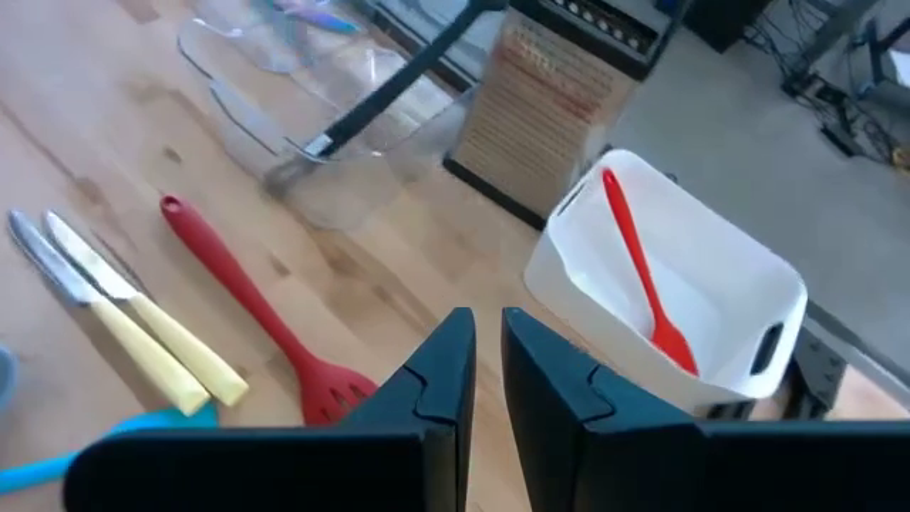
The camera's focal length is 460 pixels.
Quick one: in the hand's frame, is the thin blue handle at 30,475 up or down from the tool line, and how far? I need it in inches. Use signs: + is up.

-6.2

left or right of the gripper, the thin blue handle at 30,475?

left

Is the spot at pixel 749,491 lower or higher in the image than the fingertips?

lower

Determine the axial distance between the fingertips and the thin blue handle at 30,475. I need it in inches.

4.2

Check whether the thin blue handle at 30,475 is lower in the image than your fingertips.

yes

